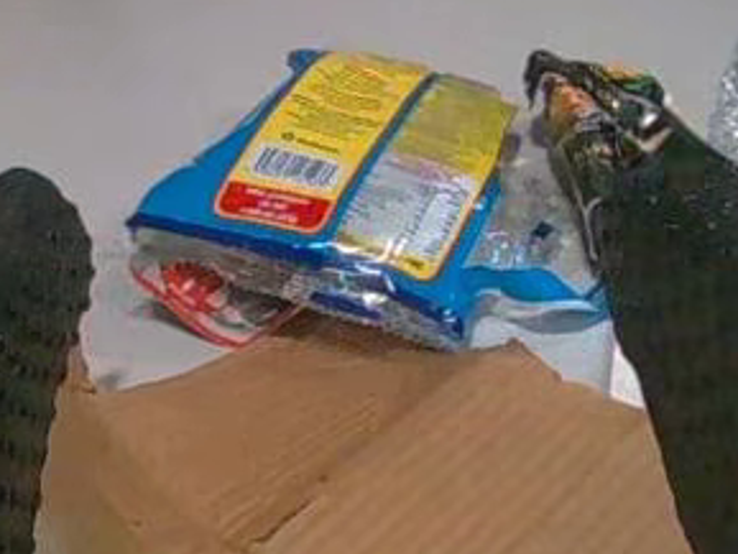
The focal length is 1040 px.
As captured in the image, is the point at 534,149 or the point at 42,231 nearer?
the point at 42,231

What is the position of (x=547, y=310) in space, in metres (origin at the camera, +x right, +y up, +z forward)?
(0.049, -0.009, 0.299)

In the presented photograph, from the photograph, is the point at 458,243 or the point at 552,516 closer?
the point at 552,516

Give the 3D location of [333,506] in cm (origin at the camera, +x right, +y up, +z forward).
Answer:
(-0.8, -5.0, 23.5)

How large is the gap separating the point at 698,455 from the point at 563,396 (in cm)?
17.3

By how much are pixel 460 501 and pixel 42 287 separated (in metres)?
0.16

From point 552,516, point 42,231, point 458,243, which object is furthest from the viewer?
point 458,243

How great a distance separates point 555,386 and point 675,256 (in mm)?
175

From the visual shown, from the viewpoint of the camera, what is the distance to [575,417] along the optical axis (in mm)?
254

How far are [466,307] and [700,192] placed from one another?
199mm

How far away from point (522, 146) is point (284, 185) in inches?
3.54

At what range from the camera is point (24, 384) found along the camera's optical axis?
0.276 feet

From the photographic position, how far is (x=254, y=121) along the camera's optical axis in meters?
0.33

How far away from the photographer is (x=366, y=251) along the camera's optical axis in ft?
0.96

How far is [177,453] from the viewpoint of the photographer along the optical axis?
0.25 metres

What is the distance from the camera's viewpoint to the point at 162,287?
306 millimetres

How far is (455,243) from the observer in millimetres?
298

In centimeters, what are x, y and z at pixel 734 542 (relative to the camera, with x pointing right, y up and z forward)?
(2.6, -1.9, 8.2)

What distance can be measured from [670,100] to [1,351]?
39.4cm

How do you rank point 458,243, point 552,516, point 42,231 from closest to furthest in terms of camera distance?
point 42,231 → point 552,516 → point 458,243

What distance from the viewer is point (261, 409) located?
0.27 m

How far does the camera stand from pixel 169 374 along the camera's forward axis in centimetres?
30.0

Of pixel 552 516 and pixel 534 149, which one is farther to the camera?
pixel 534 149
